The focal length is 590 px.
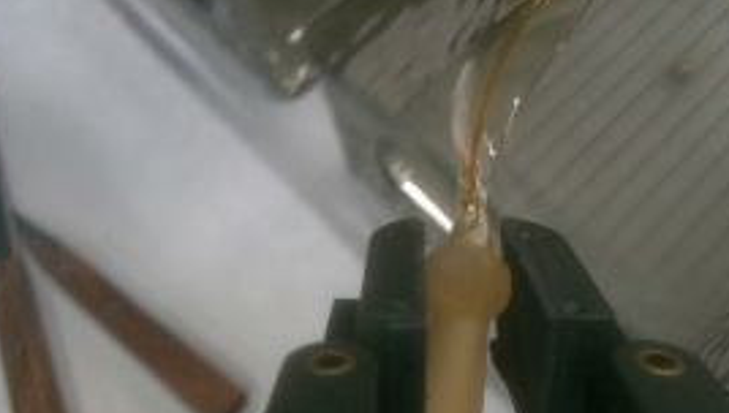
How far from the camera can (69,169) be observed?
262 millimetres

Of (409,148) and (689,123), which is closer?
(409,148)

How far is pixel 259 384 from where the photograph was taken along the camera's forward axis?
0.708 ft

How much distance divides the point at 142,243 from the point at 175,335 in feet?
0.15

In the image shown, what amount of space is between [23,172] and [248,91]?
0.333 feet

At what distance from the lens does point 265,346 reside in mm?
221

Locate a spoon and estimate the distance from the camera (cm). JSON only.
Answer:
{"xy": [474, 308], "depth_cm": 8.5}

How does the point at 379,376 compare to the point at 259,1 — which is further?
the point at 259,1

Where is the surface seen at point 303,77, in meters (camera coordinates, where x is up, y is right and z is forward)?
(0.055, -0.025, 0.257)

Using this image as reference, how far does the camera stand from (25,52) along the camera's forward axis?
0.955 ft

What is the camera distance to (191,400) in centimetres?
20.7

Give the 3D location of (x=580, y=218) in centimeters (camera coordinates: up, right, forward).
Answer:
(-0.5, 8.4, 22.4)

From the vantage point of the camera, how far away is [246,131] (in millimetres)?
260

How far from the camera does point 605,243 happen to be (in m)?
0.22

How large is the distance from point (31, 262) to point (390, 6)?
0.17 meters

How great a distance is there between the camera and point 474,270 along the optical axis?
0.09 m

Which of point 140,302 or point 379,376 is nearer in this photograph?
point 379,376

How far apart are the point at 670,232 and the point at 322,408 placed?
198 mm
